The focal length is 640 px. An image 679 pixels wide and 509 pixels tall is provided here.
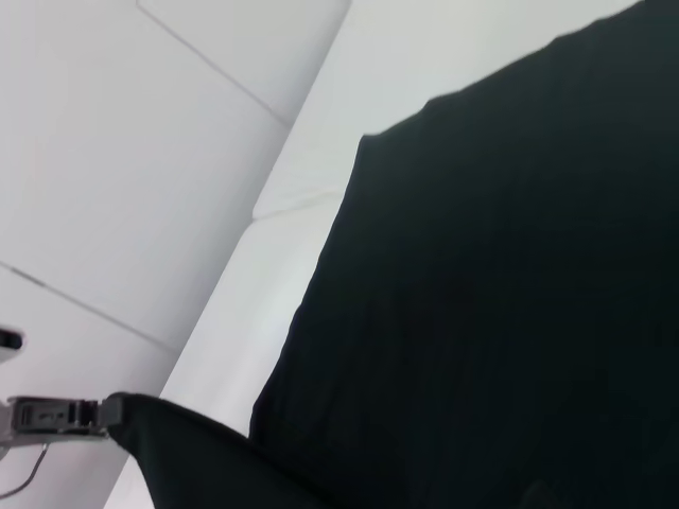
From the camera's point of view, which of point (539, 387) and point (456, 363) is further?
point (456, 363)

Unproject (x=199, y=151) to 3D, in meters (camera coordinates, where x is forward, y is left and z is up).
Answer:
(0.969, 0.219, 0.158)

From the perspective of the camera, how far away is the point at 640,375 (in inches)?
13.10

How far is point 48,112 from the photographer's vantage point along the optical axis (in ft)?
2.822

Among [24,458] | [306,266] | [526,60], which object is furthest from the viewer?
[24,458]

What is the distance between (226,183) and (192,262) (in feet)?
0.433

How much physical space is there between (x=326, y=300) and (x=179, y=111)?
0.476m

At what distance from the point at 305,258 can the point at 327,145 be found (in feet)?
0.635

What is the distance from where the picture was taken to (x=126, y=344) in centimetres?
91.4

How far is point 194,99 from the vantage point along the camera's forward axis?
37.97 inches

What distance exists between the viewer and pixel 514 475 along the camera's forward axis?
36.1cm

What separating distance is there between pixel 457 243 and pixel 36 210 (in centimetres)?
60.4

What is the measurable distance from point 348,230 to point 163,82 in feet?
1.461

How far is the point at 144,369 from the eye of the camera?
92.6 cm

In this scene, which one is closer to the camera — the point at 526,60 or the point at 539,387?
the point at 539,387

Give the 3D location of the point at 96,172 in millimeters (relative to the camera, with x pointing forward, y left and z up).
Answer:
(893, 344, 116)

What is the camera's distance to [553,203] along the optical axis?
1.482 ft

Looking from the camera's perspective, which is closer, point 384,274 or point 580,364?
point 580,364

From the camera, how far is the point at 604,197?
41.7cm

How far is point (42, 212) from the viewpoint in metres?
0.858

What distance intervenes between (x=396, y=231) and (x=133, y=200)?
1.574 feet

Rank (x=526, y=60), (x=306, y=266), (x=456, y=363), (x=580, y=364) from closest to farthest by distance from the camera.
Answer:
1. (x=580, y=364)
2. (x=456, y=363)
3. (x=526, y=60)
4. (x=306, y=266)

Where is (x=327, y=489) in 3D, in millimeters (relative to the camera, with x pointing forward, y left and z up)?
(478, 14, -173)
